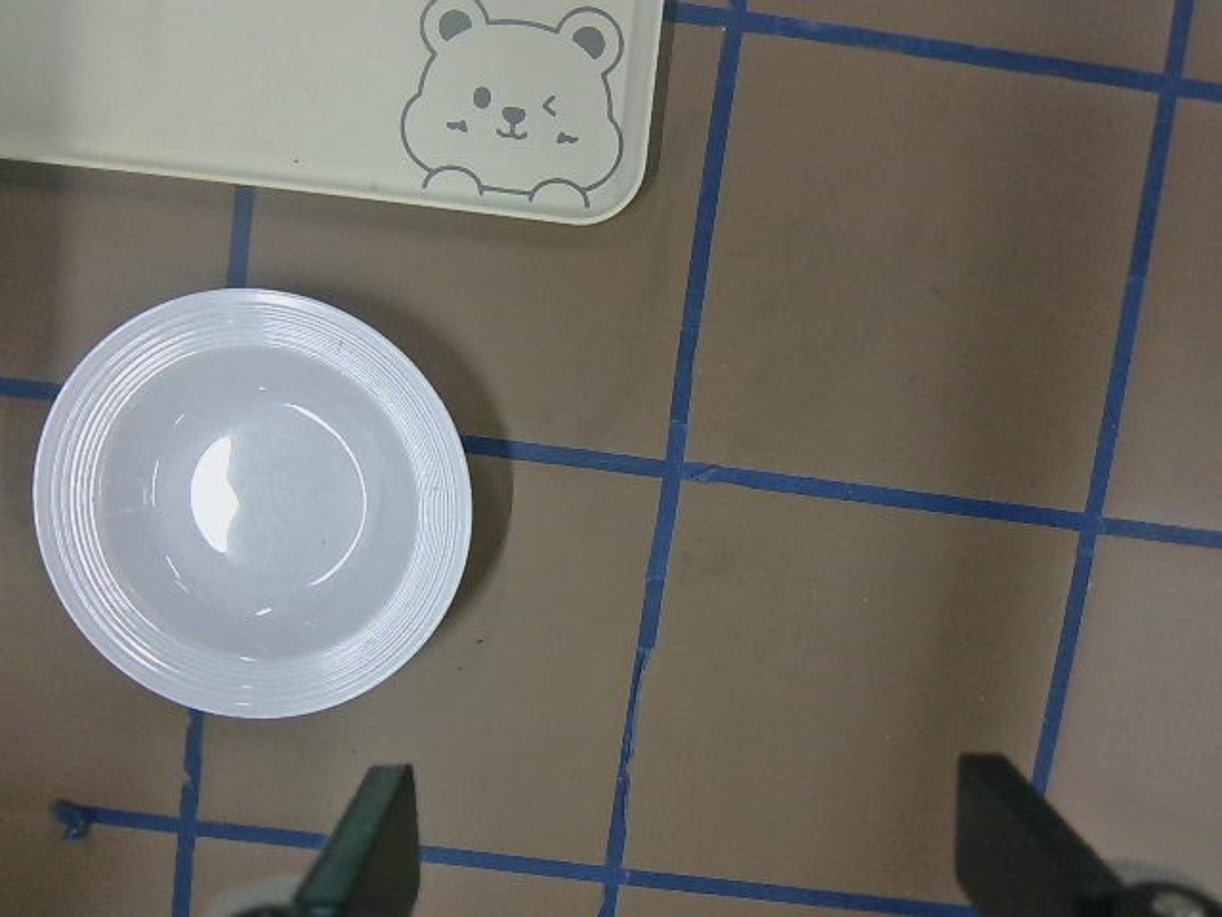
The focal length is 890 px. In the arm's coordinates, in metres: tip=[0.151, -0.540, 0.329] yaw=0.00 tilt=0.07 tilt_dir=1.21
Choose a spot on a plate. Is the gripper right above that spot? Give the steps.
Plate: pixel (252, 488)
Where the gripper would land: (624, 534)
Offset right in the image: about -0.199 m
Offset up in the image: about 0.032 m
Image right, in the arm's axes = (cos(yaw), sin(yaw)) = (cos(0.00), sin(0.00)) = (1.000, 0.000)
Image up, in the arm's axes = (-sin(yaw), cos(yaw)) = (0.000, 1.000)
Move = offset right * image right + offset up * image up = -0.199 * (1.000, 0.000) + 0.032 * (0.000, 1.000) = (-0.199, 0.032) m
Target = tip + move = (0.151, -0.540) + (-0.199, 0.032) = (-0.048, -0.508) m
Length of the move = sqrt((-0.199)^2 + 0.032^2) = 0.202 m
Lined up (within 0.02 m)? 0.202 >= 0.02, so no
